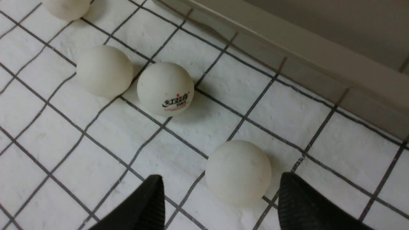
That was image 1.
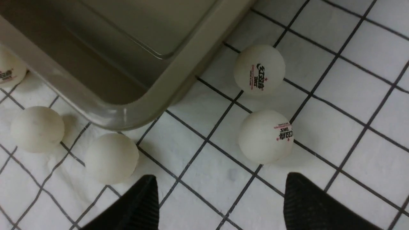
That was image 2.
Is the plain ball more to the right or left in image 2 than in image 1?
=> left
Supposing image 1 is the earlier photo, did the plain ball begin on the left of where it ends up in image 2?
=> no
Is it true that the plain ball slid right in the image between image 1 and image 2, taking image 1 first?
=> no
